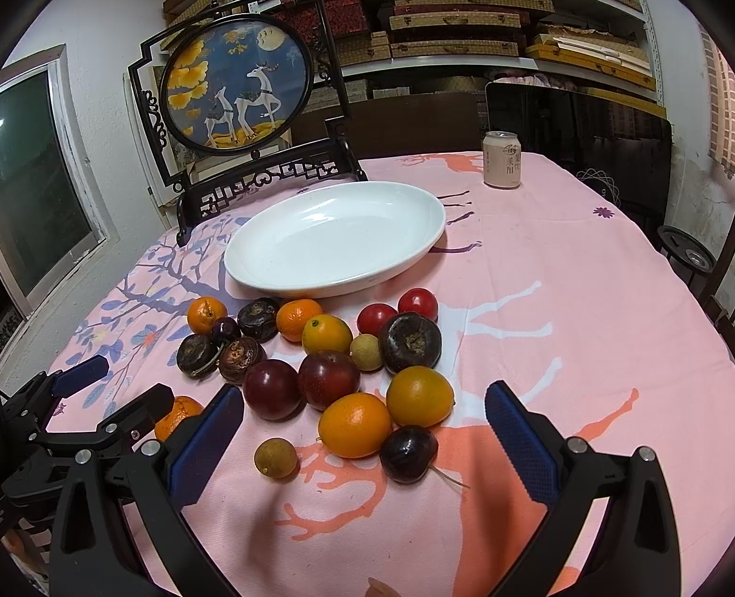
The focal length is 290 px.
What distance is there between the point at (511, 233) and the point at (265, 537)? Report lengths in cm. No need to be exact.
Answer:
36 centimeters.
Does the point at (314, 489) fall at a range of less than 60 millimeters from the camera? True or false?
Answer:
False.
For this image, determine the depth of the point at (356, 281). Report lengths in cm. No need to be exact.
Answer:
23 centimeters.
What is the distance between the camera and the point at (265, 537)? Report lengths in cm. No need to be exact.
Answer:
11 centimeters.
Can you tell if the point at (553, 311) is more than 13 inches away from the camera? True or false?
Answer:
False.
